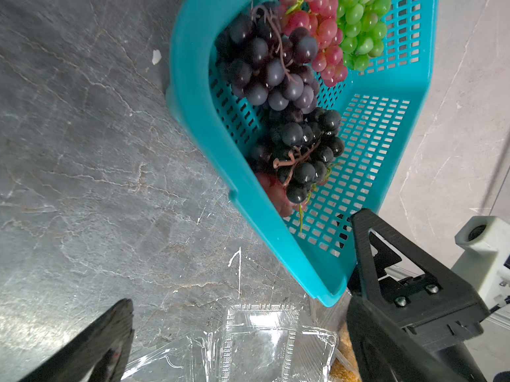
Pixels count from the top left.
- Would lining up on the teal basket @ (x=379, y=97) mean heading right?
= Yes.
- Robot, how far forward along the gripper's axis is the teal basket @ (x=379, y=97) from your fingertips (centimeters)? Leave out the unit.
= 28
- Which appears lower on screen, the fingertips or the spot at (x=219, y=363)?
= The spot at (x=219, y=363).
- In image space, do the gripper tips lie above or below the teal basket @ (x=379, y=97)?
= Below.
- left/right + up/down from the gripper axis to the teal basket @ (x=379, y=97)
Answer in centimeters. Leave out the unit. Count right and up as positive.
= (20, 5)
